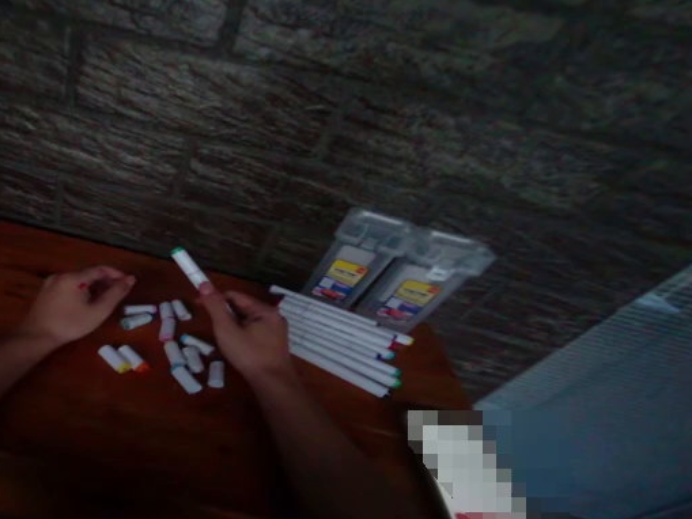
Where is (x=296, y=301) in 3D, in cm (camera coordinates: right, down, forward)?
(-5.9, 7.1, 56.1)

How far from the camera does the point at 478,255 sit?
56.8 cm

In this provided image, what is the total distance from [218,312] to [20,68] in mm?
437

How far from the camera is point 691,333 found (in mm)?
2615

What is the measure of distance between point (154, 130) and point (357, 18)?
24.2 centimetres

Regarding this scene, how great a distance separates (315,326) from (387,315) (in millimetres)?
103

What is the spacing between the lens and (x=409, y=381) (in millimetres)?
518

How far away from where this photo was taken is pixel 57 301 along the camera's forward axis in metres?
0.321

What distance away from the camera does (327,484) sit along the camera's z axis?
12.46 inches

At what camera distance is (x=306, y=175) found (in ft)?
1.811

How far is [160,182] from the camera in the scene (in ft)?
1.739

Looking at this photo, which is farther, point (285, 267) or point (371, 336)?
point (285, 267)

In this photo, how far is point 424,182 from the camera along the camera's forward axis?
1.893 ft

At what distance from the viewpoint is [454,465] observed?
438 millimetres

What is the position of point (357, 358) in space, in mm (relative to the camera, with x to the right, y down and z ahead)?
(11, 148, 516)

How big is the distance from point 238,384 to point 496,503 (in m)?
0.254

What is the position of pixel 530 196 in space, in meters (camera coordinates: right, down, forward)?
(0.187, -0.090, 0.604)

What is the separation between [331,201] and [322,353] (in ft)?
0.810

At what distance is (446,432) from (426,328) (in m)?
0.235
